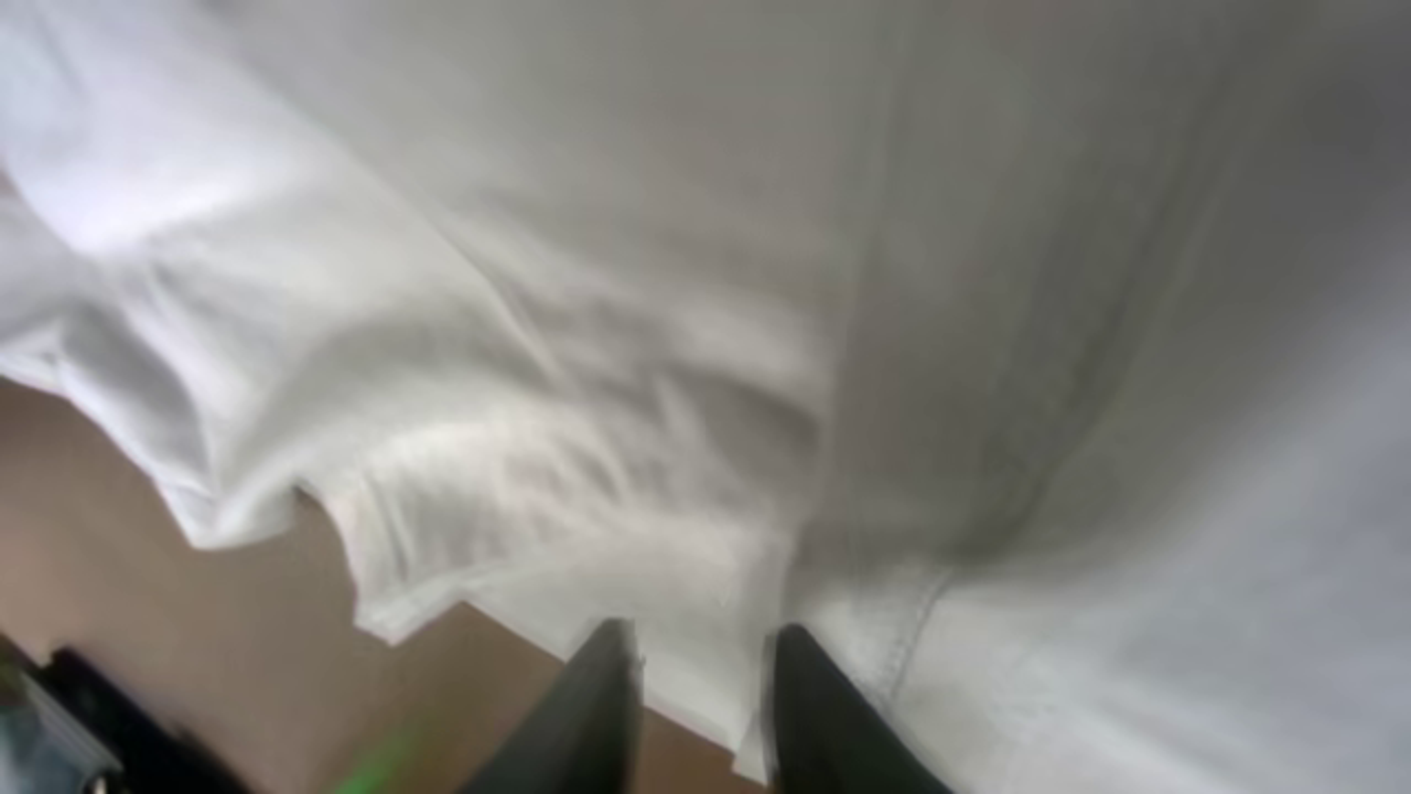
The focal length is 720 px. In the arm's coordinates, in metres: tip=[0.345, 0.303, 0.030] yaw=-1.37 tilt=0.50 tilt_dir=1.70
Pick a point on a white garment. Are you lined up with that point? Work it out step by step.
White garment: pixel (737, 316)
Going straight down, the gripper lands at: (786, 540)
Gap right in the image ~ -0.011 m
Gap up in the image ~ 0.038 m
Image right, in the arm's axes = (cos(yaw), sin(yaw)) = (cos(-1.37), sin(-1.37)) = (0.199, -0.980)
Image up, in the arm's axes = (-sin(yaw), cos(yaw)) = (0.980, 0.199)
Move = gap right * image right + gap up * image up = -0.011 * (0.199, -0.980) + 0.038 * (0.980, 0.199) = (0.035, 0.018) m
Goal = tip + move = (0.345, 0.303) + (0.035, 0.018) = (0.380, 0.321) m
Length of the move = sqrt(0.035**2 + 0.018**2) = 0.039 m
Lined up (within 0.02 m)? 0.039 >= 0.02, so no
